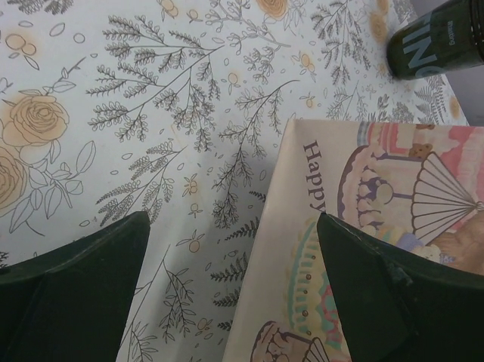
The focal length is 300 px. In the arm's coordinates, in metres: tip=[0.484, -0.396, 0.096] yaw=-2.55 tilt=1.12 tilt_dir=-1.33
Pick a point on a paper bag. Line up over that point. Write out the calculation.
Paper bag: at (340, 174)
Where the gripper would land: (177, 220)
Gap right in the picture: about 0.053 m
Gap up in the picture: about 0.026 m
Picture right, in the arm's axes = (cos(yaw), sin(yaw)) = (cos(-2.55), sin(-2.55)) = (-0.830, -0.558)
Picture up, in the arm's axes = (-sin(yaw), cos(yaw)) = (0.558, -0.830)
Move = gap right * picture right + gap up * picture up = 0.053 * (-0.830, -0.558) + 0.026 * (0.558, -0.830) = (-0.029, -0.051) m
Target = tip + move = (0.484, -0.396) + (-0.029, -0.051) = (0.455, -0.447) m
Distance to move = sqrt((-0.029)^2 + (-0.051)^2) = 0.059 m
Lined up to begin with (within 0.02 m)? 0.059 >= 0.02, so no
